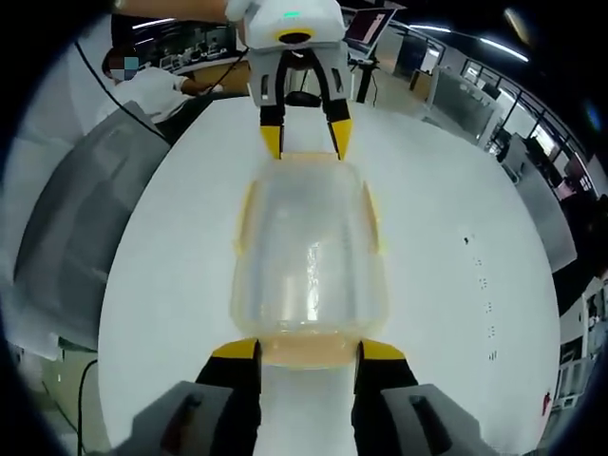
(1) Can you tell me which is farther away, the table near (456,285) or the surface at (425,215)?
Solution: The surface at (425,215)
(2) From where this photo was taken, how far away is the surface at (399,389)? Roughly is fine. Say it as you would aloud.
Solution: Fifty-three millimetres
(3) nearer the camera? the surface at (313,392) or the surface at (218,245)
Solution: The surface at (313,392)
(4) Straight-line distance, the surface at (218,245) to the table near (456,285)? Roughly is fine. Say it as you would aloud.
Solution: Three hundred thirty-four millimetres
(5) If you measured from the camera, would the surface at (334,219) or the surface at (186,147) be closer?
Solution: The surface at (334,219)
